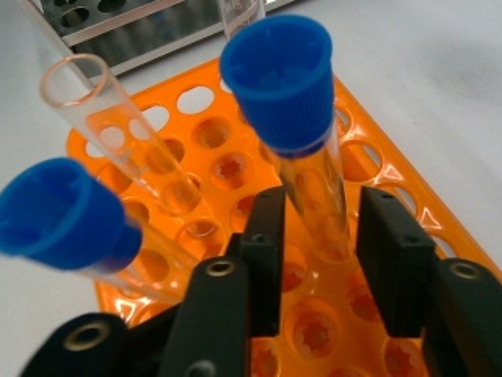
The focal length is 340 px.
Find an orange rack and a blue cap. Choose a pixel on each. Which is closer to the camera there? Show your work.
Orange rack: pixel (333, 343), depth ~ 10.6 cm
Blue cap: pixel (58, 223), depth ~ 5.0 cm
Depths: 5.0 < 10.6
Closer: blue cap
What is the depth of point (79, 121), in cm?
7.6
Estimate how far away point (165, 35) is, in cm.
23.6
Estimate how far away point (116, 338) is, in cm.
5.4
